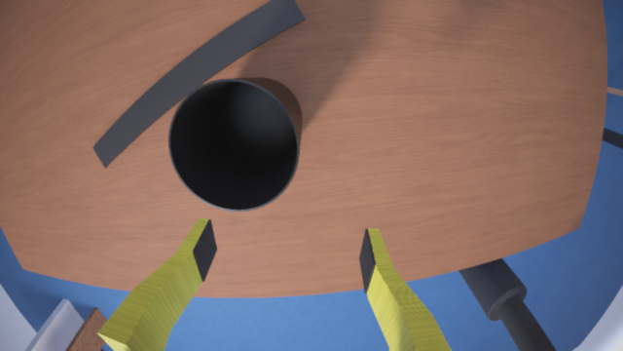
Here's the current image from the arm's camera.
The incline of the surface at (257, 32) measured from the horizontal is 0 degrees.
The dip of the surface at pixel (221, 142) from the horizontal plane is 88 degrees.
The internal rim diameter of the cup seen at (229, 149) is 8.0 centimetres.
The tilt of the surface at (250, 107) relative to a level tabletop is 0 degrees.
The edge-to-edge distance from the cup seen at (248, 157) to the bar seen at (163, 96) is 2.0 centimetres.
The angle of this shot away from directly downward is 22 degrees.
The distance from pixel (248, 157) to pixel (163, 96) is 11.0 centimetres.
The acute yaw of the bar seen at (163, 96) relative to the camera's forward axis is 62 degrees.
